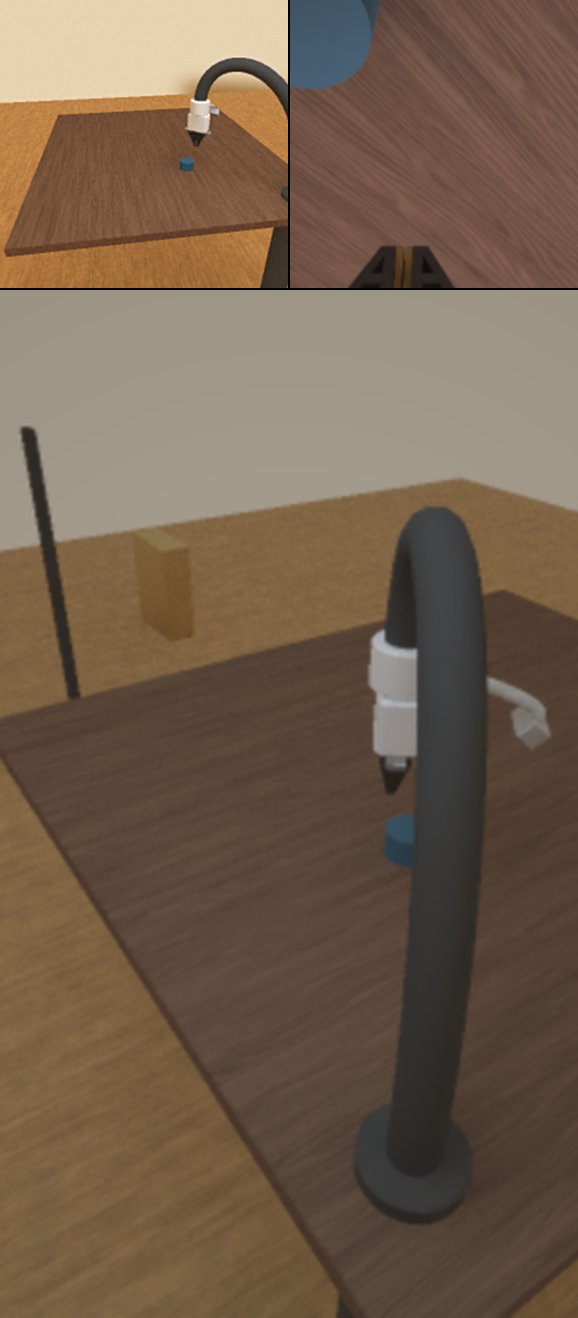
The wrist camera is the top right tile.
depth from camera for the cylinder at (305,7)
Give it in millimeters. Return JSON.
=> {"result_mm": 177}
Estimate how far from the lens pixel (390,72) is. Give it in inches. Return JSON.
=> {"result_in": 9.3}
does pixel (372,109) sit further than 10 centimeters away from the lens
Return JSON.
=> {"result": true}
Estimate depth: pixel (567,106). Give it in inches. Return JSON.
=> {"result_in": 9.8}
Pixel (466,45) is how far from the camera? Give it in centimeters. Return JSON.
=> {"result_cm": 22.6}
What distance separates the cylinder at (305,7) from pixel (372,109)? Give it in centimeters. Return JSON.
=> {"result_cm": 8.2}
